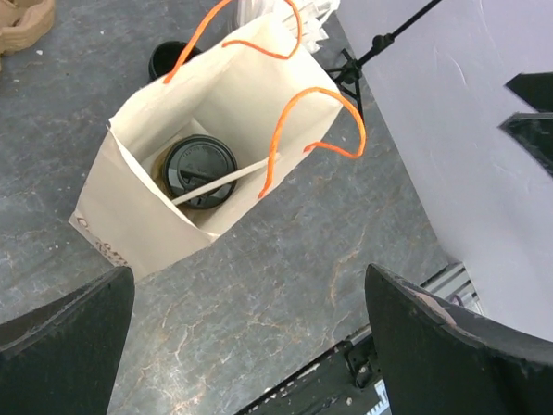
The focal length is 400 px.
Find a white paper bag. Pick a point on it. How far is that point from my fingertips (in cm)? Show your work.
Where the fingertips would meet: pixel (247, 273), depth ~ 14.9 cm
White paper bag: pixel (225, 96), depth ~ 48.4 cm
Ahead = object depth - fingertip depth = 48.4 - 14.9 = 33.5 cm
Right of the fingertips ~ -3.1 cm
Down from the fingertips ~ -17.2 cm
Total distance = sqrt(ahead**2 + right**2 + down**2) = sqrt(33.5**2 + (-3.1)**2 + (-17.2)**2) = 37.8 cm
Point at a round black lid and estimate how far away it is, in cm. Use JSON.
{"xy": [201, 161], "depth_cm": 47.6}
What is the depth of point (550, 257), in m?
0.740
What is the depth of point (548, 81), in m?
0.331
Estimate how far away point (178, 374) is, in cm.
51.6
